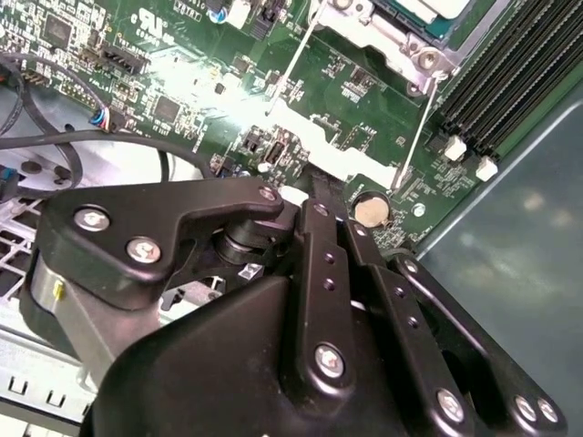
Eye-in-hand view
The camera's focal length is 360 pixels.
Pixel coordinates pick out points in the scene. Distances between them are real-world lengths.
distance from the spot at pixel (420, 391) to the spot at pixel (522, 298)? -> 203 millimetres
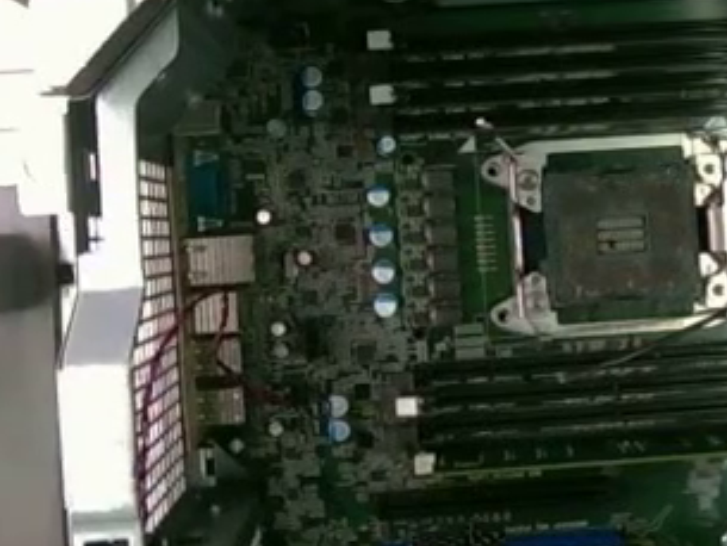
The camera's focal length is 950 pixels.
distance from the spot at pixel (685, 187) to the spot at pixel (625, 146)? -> 27 millimetres
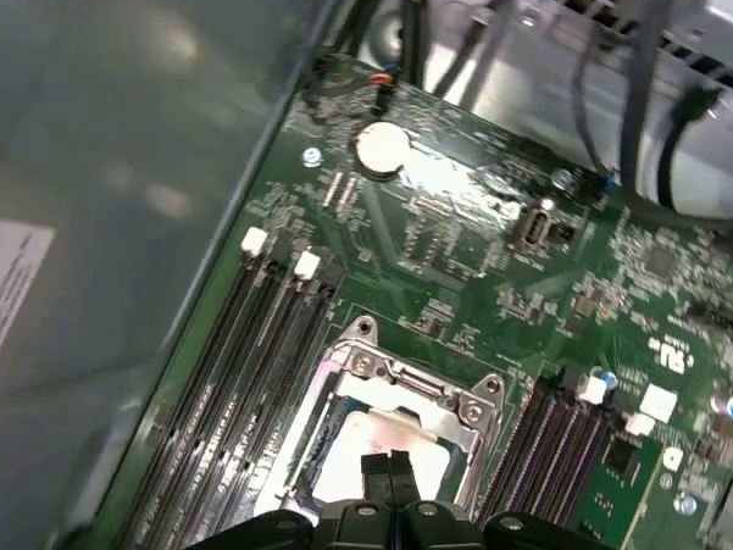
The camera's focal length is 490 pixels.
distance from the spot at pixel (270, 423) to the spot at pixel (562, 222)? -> 139 millimetres
